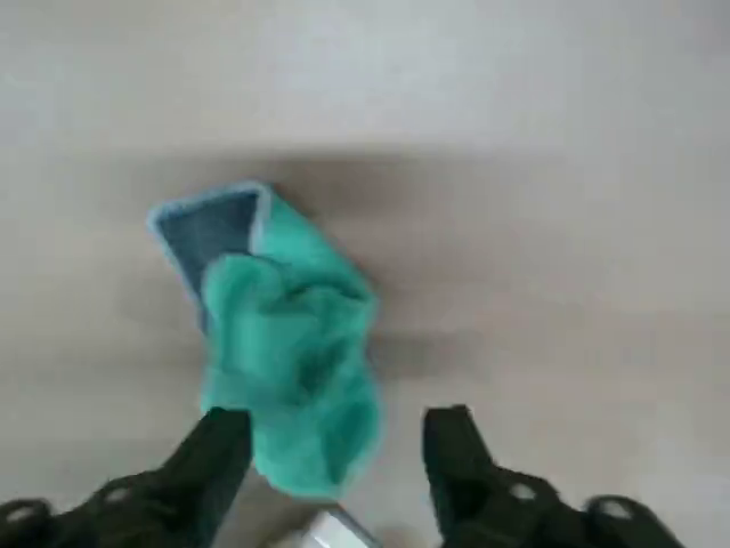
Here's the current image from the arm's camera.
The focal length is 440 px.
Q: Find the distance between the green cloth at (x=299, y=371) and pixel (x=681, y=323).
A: 19.8 centimetres
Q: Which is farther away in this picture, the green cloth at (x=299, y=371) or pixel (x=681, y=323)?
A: Pixel (x=681, y=323)
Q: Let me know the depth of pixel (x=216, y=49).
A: 18.3 centimetres
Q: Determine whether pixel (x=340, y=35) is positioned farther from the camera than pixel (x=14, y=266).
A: No
